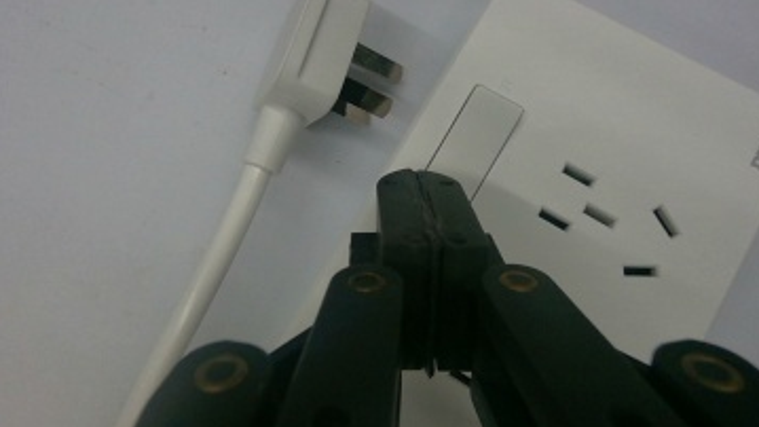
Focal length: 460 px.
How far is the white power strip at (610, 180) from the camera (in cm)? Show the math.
Real size ≈ 8.3 cm
Opposite edges: (435, 90), (745, 250)
Size in pixels = √((745 - 435)² + (250 - 90)²) = 349 px
Distance from the camera = focal length · real size / size in pixels = 460 · 8.3 / 349 = 10.9 cm
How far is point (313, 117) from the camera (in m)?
0.122
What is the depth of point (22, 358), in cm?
14.0
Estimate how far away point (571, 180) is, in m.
0.113
